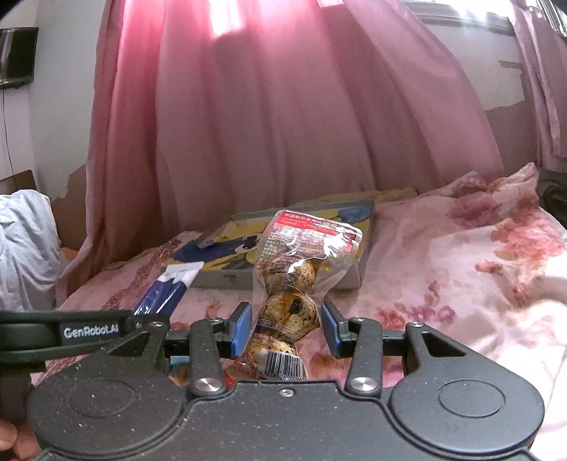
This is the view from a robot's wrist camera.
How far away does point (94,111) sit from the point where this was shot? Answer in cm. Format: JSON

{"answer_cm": 42.7}

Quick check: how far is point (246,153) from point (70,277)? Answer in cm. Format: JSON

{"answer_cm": 58.8}

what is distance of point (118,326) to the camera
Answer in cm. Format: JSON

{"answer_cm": 10.5}

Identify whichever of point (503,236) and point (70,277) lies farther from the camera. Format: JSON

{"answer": "point (70,277)"}

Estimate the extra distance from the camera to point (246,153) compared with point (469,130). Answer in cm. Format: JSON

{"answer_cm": 30.4}

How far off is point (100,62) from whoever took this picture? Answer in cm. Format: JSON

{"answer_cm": 39.5}

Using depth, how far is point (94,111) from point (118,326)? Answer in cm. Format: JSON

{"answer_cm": 59.2}

